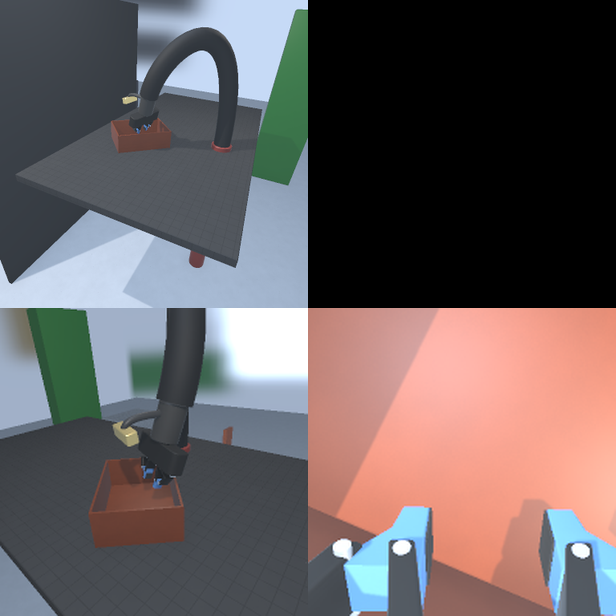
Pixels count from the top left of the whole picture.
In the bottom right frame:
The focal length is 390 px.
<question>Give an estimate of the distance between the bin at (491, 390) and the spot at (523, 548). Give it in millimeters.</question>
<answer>My estimate is 81 millimeters.</answer>
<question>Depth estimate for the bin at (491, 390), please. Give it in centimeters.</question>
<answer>Around 17.8 centimeters.</answer>
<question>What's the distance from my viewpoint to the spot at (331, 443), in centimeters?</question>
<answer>Close to 18.0 centimeters.</answer>
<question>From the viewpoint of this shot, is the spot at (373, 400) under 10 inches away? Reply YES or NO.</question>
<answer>YES.</answer>
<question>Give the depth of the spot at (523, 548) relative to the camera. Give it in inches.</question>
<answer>Looks like 7.9 inches.</answer>
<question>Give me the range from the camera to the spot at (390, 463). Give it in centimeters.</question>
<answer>The spot at (390, 463) sits about 18.4 centimeters away.</answer>
